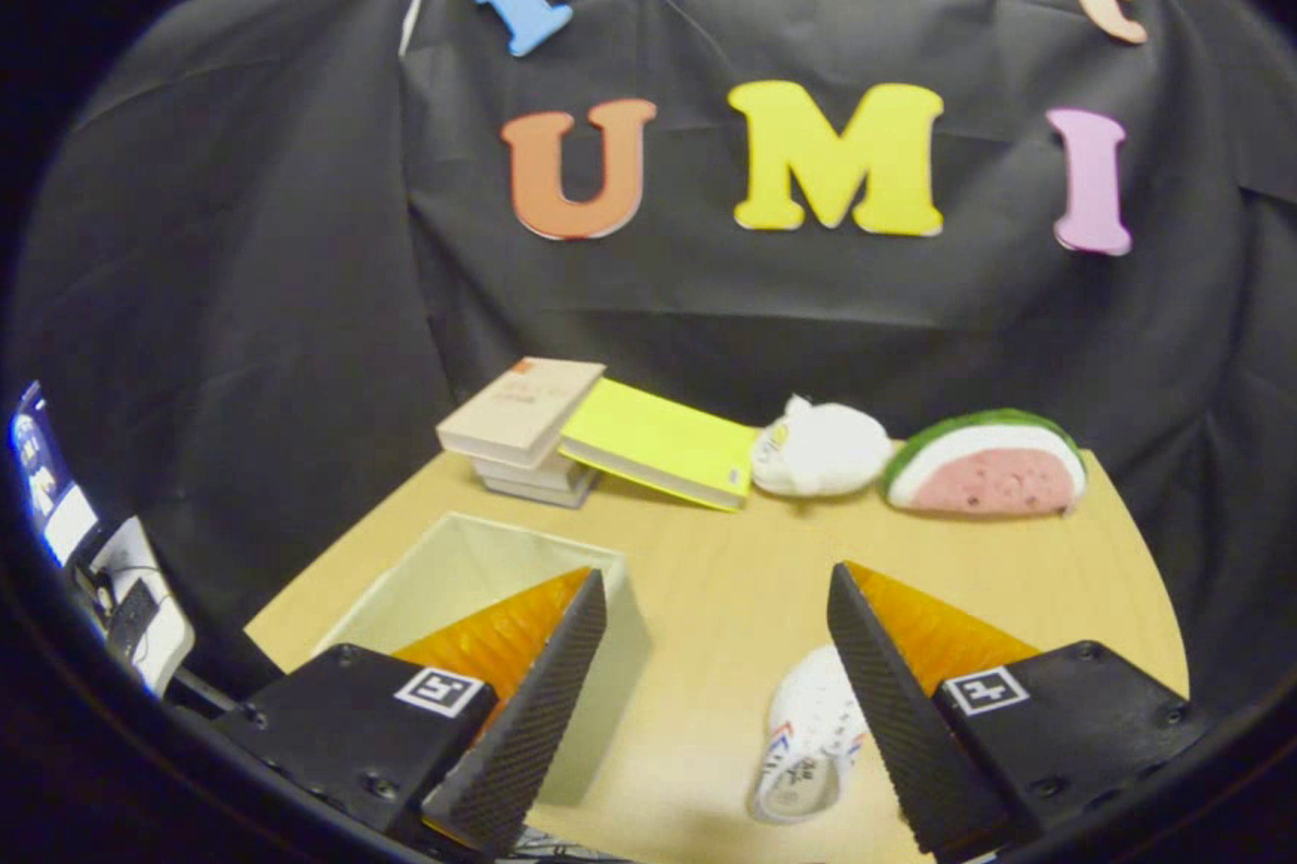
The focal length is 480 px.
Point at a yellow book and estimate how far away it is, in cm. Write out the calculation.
Pixel: (644, 437)
Edges: (574, 414), (749, 473)
Apparent size = sqrt((749 - 574)^2 + (473 - 414)^2) = 185 px
Actual size: about 25.7 cm
Distance = focal length * actual size / apparent size = 480 * 25.7 / 185 = 66.7 cm
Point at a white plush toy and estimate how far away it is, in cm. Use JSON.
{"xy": [821, 449], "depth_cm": 61.2}
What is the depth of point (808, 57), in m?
0.610
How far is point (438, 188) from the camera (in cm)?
87.5
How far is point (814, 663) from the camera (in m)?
0.343
